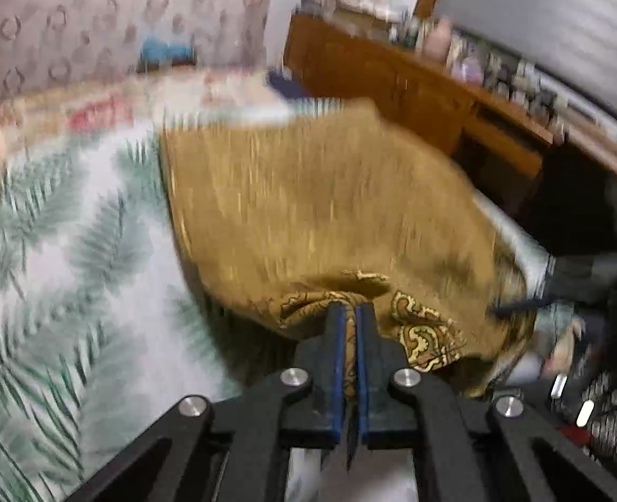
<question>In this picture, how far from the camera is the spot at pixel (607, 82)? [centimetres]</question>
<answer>91.5 centimetres</answer>
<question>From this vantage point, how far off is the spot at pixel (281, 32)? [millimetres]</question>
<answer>1987 millimetres</answer>
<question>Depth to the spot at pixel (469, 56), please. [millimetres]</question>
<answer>1350 millimetres</answer>
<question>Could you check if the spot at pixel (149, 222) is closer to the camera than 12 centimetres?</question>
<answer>no</answer>
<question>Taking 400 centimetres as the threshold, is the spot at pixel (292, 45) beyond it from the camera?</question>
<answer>no</answer>
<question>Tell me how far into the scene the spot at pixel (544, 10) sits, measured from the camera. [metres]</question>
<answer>1.009 metres</answer>
